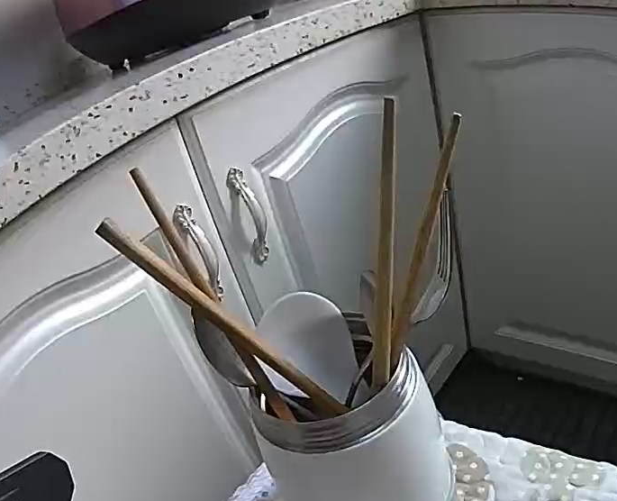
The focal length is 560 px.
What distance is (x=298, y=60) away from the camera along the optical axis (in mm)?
595

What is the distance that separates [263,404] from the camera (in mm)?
266

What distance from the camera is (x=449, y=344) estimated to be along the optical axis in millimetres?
1018

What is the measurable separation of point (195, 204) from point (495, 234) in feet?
1.85

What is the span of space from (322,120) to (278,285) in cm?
19.9

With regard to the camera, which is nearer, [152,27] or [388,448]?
[388,448]

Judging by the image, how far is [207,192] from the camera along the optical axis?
1.755 feet

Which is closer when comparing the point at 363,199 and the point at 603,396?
the point at 363,199

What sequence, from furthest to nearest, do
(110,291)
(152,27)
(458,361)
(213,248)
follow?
1. (458,361)
2. (152,27)
3. (213,248)
4. (110,291)

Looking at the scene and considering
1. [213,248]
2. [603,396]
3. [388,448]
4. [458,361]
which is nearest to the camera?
[388,448]

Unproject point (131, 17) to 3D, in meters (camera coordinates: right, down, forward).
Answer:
(-0.208, -0.274, 0.581)

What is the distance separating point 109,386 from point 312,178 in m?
0.32

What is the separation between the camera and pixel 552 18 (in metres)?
0.64

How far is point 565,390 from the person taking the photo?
96.3 cm

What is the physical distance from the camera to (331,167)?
672 millimetres

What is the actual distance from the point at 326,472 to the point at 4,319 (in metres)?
0.29

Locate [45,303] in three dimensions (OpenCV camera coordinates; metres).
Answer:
(-0.214, 0.031, 0.416)

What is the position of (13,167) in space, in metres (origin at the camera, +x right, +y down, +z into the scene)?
(-0.214, -0.070, 0.361)

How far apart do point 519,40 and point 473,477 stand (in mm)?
603

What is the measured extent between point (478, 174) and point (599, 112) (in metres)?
0.23

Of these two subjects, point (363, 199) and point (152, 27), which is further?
point (363, 199)

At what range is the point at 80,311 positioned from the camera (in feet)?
1.45

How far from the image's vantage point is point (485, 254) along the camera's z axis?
3.071 feet
